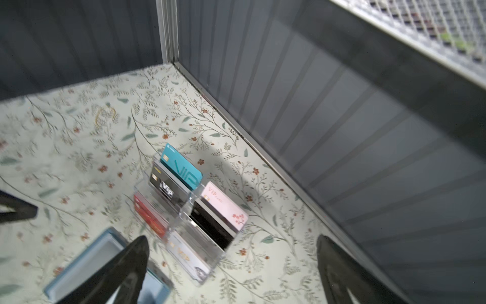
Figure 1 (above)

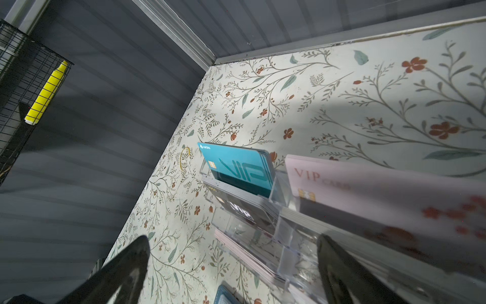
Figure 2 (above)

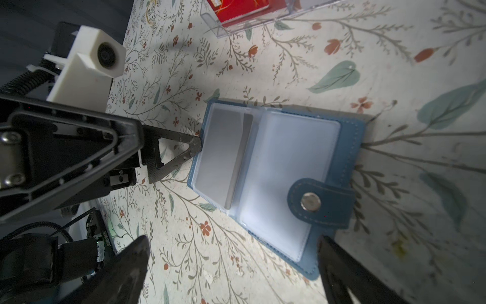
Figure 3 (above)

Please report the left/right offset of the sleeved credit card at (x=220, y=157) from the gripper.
left by 1 centimeter

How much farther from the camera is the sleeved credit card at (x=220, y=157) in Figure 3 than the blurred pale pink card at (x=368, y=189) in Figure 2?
9 centimeters

